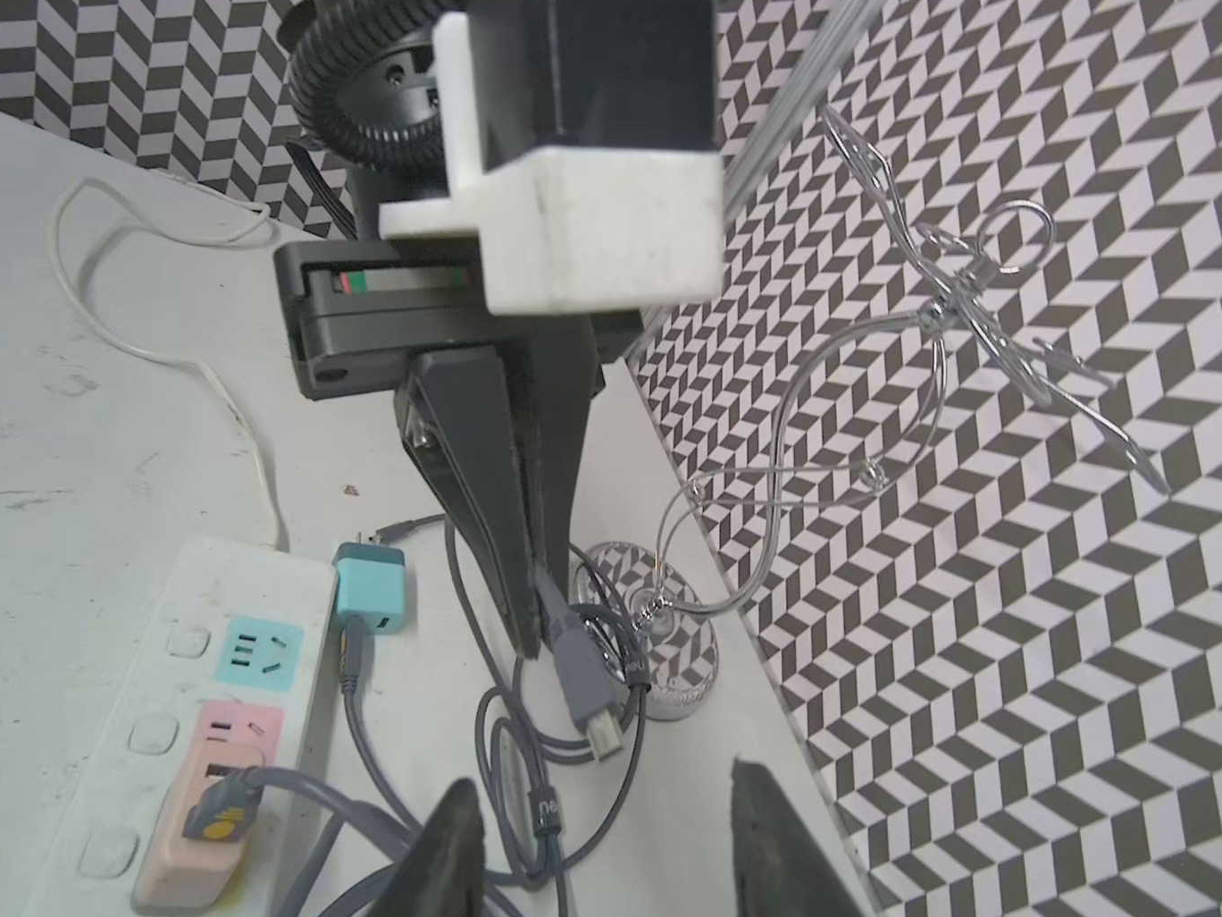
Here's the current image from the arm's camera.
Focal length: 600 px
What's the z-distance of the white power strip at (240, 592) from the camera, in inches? 12.9 inches
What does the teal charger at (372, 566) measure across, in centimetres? 4.2 centimetres
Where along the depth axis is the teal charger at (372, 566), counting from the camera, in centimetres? 38.5 centimetres
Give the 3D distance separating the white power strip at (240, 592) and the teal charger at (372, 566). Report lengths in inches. 3.1 inches
